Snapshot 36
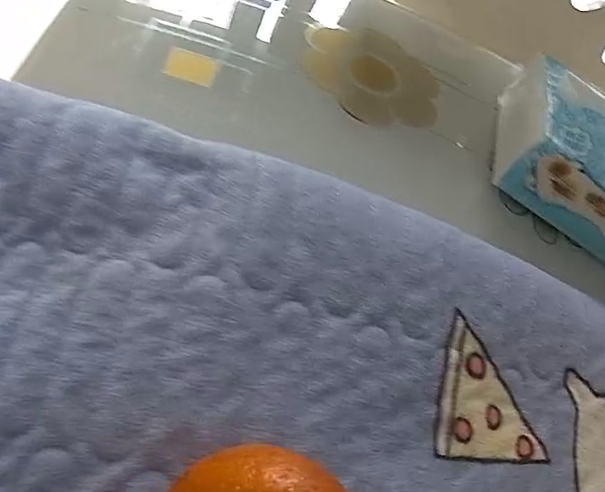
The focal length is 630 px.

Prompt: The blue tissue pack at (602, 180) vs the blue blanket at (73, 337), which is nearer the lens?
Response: blue blanket

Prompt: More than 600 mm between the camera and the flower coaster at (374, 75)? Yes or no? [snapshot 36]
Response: No.

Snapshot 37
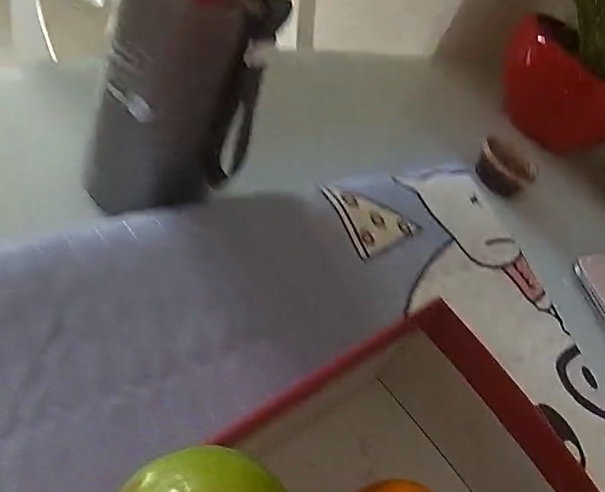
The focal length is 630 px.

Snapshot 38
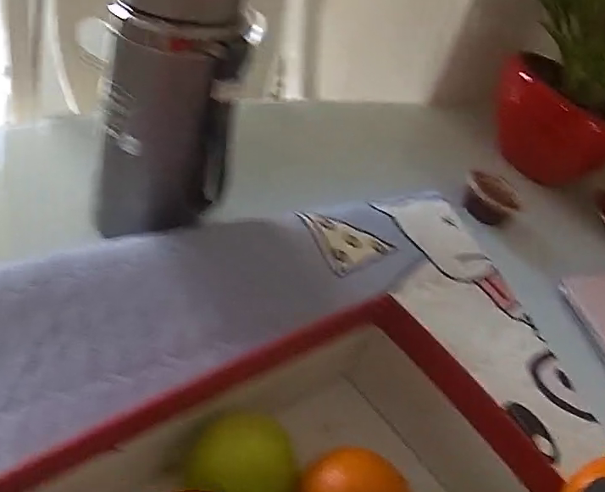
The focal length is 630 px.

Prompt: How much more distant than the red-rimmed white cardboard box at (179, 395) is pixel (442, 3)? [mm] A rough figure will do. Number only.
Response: 446

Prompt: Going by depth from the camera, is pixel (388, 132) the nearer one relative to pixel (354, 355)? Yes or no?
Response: No.

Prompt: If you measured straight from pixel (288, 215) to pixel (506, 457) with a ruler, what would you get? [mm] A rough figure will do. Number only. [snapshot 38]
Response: 211

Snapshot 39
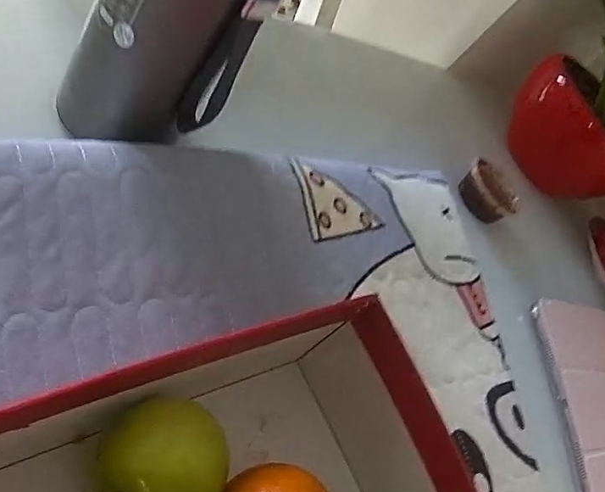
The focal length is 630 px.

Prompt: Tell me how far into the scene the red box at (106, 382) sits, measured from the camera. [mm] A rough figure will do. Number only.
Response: 183

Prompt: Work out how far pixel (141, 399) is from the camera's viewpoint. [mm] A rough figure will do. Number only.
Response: 215

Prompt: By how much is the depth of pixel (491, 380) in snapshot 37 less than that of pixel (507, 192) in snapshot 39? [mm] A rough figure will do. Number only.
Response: 266

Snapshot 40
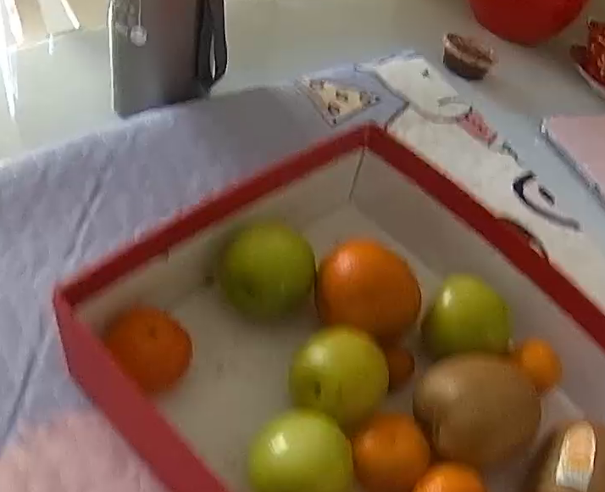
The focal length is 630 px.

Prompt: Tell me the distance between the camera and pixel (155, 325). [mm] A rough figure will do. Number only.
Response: 286

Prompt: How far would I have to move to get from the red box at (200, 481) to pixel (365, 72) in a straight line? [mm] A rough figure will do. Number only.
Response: 370

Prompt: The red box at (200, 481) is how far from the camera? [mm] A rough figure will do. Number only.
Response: 222

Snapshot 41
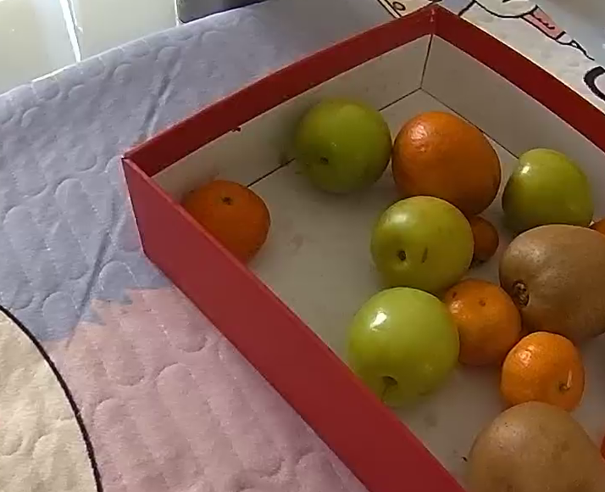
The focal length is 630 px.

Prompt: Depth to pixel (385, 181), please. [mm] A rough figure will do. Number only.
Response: 343

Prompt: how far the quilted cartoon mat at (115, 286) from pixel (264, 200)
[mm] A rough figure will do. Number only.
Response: 89

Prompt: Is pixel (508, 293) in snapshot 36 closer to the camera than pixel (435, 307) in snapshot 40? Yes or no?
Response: Yes.

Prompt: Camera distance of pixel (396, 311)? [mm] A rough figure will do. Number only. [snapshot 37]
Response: 351

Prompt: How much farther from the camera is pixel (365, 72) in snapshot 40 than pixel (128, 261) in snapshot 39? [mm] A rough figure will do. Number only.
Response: 221

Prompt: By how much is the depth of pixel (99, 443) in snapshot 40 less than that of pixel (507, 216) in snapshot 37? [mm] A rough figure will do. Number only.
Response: 242

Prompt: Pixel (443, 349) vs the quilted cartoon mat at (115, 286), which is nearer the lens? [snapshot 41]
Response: pixel (443, 349)

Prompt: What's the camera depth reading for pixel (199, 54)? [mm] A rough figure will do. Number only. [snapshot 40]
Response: 434

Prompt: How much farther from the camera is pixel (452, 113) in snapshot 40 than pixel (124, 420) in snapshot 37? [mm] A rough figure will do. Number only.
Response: 240

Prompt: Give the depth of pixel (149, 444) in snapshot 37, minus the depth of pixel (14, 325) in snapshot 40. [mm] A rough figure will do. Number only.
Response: -60

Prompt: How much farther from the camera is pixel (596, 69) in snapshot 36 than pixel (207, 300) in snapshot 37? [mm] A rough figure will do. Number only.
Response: 179

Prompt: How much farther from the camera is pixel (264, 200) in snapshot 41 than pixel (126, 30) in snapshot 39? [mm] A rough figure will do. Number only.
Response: 45

